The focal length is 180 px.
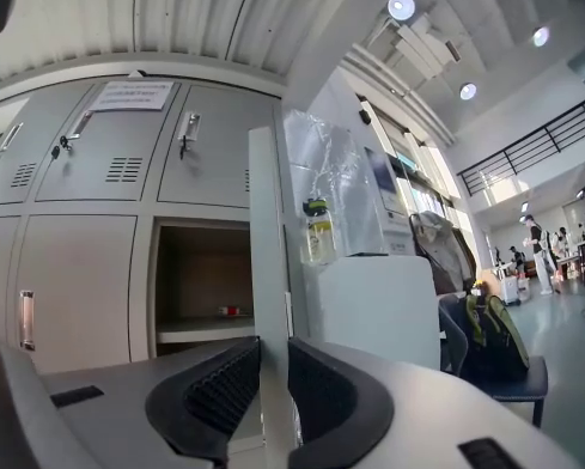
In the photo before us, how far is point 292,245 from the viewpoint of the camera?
1.254 feet

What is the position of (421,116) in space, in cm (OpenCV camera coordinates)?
(326.6, -298.3, 365.6)

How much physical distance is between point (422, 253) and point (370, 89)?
350.5cm

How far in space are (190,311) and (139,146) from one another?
0.50 metres

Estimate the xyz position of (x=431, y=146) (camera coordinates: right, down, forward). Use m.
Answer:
(3.898, -2.496, 4.212)

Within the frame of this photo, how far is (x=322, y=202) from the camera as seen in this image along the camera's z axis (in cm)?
47.0

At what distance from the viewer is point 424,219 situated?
1647 mm

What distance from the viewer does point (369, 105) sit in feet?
10.33

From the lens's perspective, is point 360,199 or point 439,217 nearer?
point 360,199

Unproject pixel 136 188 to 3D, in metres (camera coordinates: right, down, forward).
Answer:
(-0.295, -0.094, 0.273)

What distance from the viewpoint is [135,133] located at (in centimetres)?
30.1

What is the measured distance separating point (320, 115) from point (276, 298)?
69.88 inches

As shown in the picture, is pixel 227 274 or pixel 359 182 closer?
pixel 227 274

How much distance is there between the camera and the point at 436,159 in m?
4.04

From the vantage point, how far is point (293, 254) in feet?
1.23

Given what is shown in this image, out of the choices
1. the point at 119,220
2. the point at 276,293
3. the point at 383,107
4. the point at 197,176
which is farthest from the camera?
the point at 383,107

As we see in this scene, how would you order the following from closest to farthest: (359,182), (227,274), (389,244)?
(227,274) → (359,182) → (389,244)

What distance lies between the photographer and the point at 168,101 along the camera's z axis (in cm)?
36.6

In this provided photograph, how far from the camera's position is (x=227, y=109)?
442 millimetres

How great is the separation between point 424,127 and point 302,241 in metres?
5.72

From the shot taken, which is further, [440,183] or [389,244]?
[440,183]

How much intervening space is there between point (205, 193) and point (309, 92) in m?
1.41

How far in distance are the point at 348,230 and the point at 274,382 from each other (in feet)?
1.71
